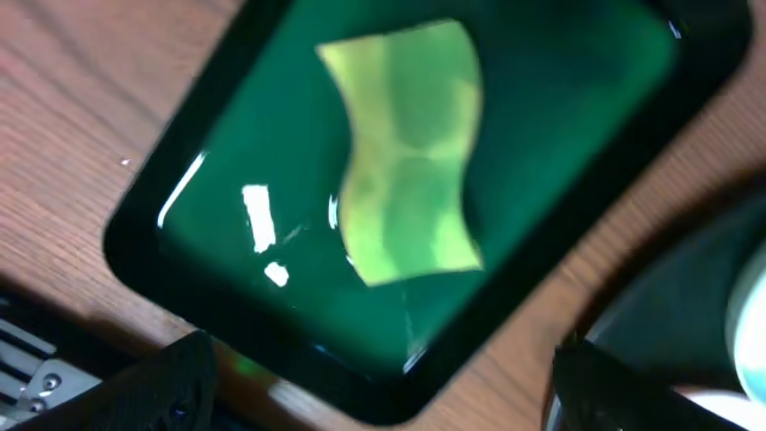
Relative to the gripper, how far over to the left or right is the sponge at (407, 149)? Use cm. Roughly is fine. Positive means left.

-1

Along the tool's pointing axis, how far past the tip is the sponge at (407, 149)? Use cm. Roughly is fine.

11

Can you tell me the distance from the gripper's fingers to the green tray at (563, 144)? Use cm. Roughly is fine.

17

